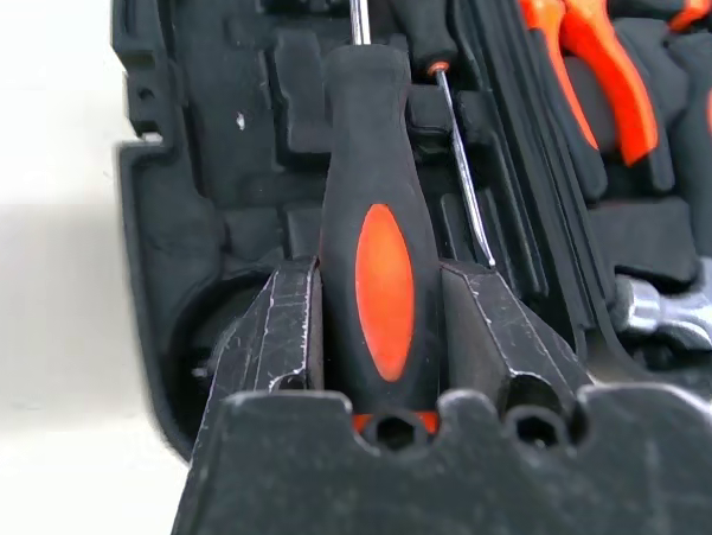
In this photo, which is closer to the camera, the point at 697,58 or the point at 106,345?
the point at 106,345

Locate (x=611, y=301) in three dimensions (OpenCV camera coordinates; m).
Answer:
(0.092, 0.012, 0.170)

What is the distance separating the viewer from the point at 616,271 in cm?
18.1

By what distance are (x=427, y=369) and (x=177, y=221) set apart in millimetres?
98

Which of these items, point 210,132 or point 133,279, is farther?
point 210,132

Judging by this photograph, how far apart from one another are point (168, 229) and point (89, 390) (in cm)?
5.6

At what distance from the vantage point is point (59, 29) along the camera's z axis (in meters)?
0.178

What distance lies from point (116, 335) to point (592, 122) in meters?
0.205

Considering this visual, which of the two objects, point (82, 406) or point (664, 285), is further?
point (664, 285)

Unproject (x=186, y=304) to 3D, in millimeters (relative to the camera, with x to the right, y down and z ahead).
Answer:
(-50, 11, 137)

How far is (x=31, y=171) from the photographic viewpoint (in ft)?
0.527

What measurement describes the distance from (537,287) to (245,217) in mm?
105

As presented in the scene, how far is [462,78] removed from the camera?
19.4cm

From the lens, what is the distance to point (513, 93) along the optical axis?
18.7 centimetres

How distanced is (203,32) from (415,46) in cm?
8.7

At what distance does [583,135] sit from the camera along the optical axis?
0.186 metres

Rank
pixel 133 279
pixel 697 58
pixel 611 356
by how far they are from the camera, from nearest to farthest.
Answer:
pixel 133 279, pixel 611 356, pixel 697 58

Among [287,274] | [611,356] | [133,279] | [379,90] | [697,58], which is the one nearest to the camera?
[287,274]

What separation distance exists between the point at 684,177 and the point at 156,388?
21.7cm

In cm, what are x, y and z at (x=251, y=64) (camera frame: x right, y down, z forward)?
(-4.2, -8.2, 18.6)

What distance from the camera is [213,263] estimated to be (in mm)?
143

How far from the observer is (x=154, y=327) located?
13.3 cm

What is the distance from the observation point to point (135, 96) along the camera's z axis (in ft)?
0.487
